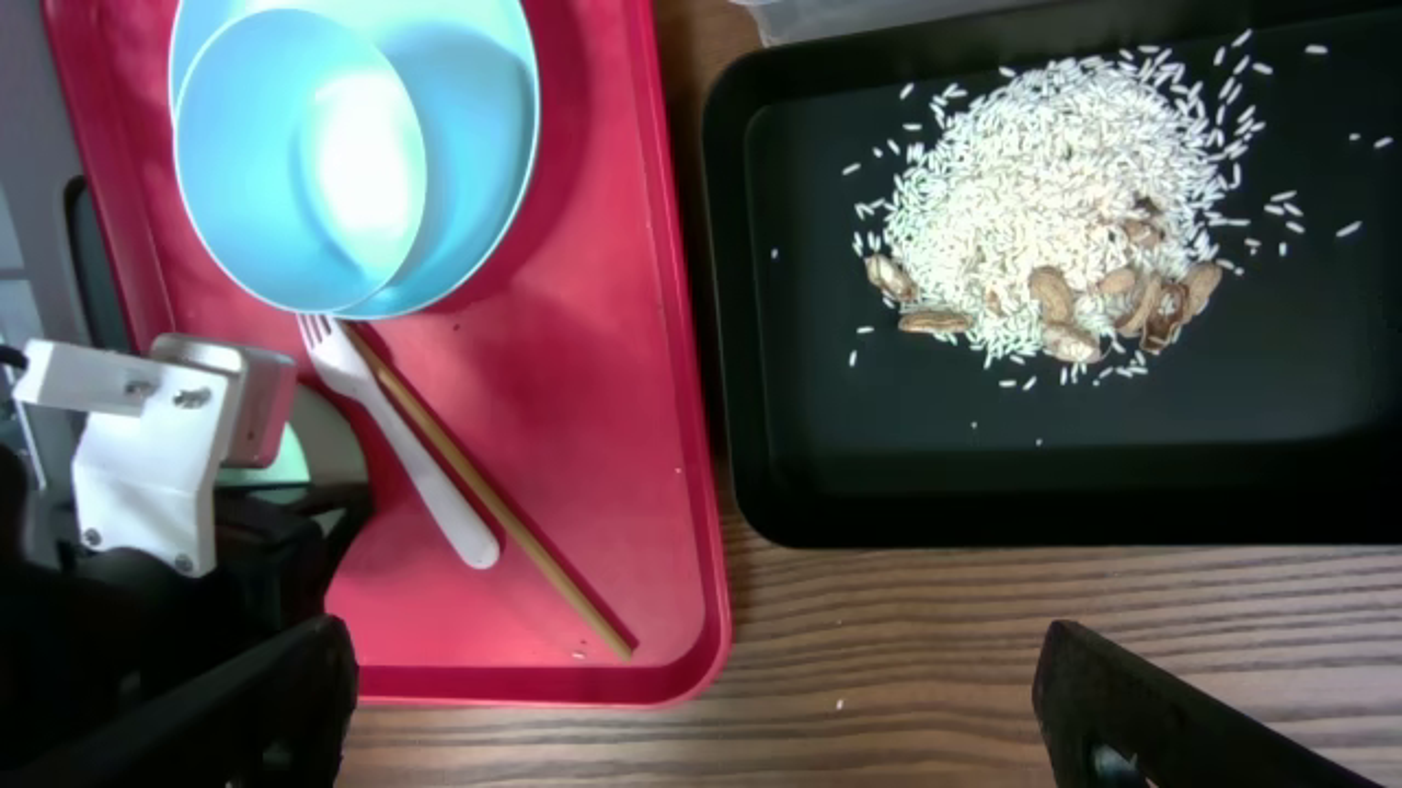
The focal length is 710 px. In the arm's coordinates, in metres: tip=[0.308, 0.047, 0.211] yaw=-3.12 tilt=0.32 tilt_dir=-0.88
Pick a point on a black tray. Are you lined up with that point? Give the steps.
Black tray: pixel (1230, 449)
Where the gripper would land: (797, 385)
Offset right in the picture: about 0.167 m
Offset up in the picture: about -0.017 m
Picture right, in the arm's axes = (cos(yaw), sin(yaw)) = (cos(-3.12), sin(-3.12)) = (-1.000, -0.022)
Picture up, in the arm's axes = (-sin(yaw), cos(yaw)) = (0.022, -1.000)
Move = offset right * picture right + offset up * picture up = 0.167 * (-1.000, -0.022) + (-0.017) * (0.022, -1.000) = (-0.167, 0.013) m
Target = tip + move = (0.308, 0.047) + (-0.167, 0.013) = (0.141, 0.060) m
Distance to move = sqrt((-0.167)^2 + 0.013^2) = 0.168 m
Lined up (within 0.02 m)? 0.168 >= 0.02, so no
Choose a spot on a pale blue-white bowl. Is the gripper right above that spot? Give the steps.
Pale blue-white bowl: pixel (454, 42)
Where the gripper would land: (797, 385)
Offset right in the picture: about -0.150 m
Offset up in the picture: about 0.144 m
Picture right, in the arm's axes = (cos(yaw), sin(yaw)) = (cos(-3.12), sin(-3.12)) = (-1.000, -0.022)
Picture up, in the arm's axes = (-sin(yaw), cos(yaw)) = (0.022, -1.000)
Move = offset right * picture right + offset up * picture up = -0.150 * (-1.000, -0.022) + 0.144 * (0.022, -1.000) = (0.153, -0.141) m
Target = tip + move = (0.308, 0.047) + (0.153, -0.141) = (0.461, -0.094) m
Distance to move = sqrt(0.153^2 + (-0.141)^2) = 0.208 m
Lined up (within 0.02 m)? 0.208 >= 0.02, so no
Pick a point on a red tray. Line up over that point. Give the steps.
Red tray: pixel (548, 360)
Where the gripper would land: (797, 385)
Offset right in the picture: about -0.115 m
Offset up in the picture: about 0.006 m
Picture right, in the arm's axes = (cos(yaw), sin(yaw)) = (cos(-3.12), sin(-3.12)) = (-1.000, -0.022)
Picture up, in the arm's axes = (-sin(yaw), cos(yaw)) = (0.022, -1.000)
Move = offset right * picture right + offset up * picture up = -0.115 * (-1.000, -0.022) + 0.006 * (0.022, -1.000) = (0.115, -0.003) m
Target = tip + move = (0.308, 0.047) + (0.115, -0.003) = (0.423, 0.044) m
Distance to move = sqrt(0.115^2 + (-0.003)^2) = 0.115 m
Already lined up (within 0.02 m)? 0.115 >= 0.02, so no
